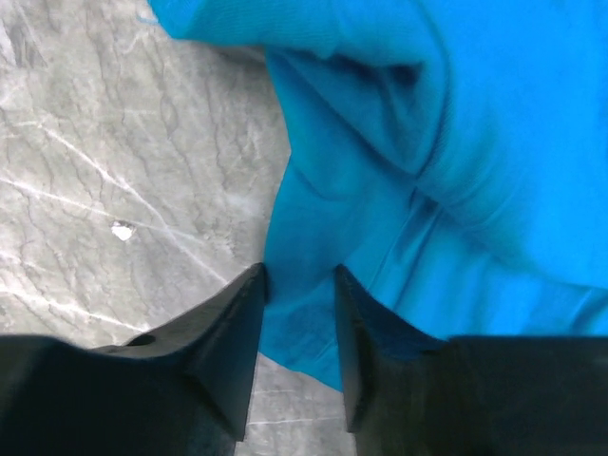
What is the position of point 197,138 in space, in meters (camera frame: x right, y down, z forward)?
(-0.040, -0.031, 0.130)

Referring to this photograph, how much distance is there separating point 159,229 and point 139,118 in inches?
1.67

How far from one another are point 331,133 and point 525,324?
12.1cm

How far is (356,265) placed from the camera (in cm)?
14.7

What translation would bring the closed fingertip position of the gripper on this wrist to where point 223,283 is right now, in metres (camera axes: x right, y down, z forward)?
(-0.031, 0.006, 0.008)

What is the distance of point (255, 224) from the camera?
14.5 centimetres

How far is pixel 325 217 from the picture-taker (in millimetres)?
136

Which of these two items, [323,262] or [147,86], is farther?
[323,262]

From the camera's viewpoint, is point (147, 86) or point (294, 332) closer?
point (147, 86)

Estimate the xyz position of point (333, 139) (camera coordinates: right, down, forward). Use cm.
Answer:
(0.7, -2.8, 12.1)

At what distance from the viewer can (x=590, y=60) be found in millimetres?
113

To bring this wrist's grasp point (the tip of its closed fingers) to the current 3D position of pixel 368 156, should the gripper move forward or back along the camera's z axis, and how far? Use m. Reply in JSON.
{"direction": "back", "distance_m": 0.024}

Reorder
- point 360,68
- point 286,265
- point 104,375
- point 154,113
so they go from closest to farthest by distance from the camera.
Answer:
1. point 104,375
2. point 360,68
3. point 154,113
4. point 286,265

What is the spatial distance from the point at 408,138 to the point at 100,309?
0.477ft

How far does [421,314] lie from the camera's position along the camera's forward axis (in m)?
0.158

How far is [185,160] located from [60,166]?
0.046 metres

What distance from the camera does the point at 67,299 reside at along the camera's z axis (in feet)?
0.521

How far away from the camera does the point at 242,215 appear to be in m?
0.144

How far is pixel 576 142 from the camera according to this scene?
0.115 metres

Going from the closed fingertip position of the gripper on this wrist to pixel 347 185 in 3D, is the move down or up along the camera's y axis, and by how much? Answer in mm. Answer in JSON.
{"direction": "up", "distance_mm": 32}

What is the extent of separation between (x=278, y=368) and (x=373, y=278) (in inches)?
2.67

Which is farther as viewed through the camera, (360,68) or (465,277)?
(465,277)

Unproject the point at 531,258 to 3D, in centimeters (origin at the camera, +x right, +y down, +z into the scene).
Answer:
(7.7, 1.1, 12.9)

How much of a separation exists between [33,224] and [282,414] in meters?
0.144

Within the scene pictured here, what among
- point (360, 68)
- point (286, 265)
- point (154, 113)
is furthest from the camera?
point (286, 265)

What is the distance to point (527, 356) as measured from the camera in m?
0.033

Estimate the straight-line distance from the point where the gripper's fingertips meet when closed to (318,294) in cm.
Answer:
1.4
